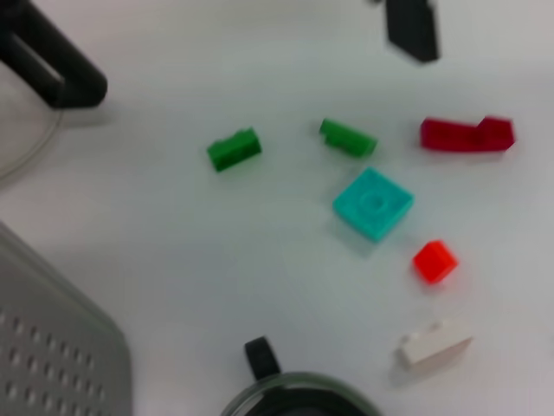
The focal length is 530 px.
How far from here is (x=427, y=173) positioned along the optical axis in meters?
0.30

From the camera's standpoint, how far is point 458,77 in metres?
0.34

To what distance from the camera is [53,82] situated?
0.34m

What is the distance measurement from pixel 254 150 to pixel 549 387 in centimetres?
19.9

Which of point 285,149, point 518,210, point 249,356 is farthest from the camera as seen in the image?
point 285,149

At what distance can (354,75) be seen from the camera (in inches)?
13.76

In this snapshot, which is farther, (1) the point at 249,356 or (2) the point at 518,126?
(2) the point at 518,126

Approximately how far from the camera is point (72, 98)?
341 millimetres

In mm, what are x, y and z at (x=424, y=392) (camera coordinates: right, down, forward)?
(71, 84, 247)

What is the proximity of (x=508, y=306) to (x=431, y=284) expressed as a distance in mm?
37

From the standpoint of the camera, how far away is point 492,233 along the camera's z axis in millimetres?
280

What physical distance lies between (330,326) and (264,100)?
0.522ft

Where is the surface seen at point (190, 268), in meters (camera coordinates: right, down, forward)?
(-0.045, 0.032, 0.297)

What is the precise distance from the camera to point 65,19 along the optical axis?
1.387ft

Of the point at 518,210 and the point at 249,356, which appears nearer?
the point at 249,356

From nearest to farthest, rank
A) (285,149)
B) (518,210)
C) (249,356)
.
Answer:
(249,356)
(518,210)
(285,149)

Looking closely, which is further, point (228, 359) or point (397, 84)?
point (397, 84)

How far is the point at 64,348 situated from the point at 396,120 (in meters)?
0.23

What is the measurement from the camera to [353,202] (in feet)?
0.95

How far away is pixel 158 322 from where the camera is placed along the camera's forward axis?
0.28 m

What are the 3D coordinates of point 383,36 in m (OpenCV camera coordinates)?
(0.076, -0.119, 0.362)

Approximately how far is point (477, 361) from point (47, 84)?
293 mm

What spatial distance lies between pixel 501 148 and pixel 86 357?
24.1 cm
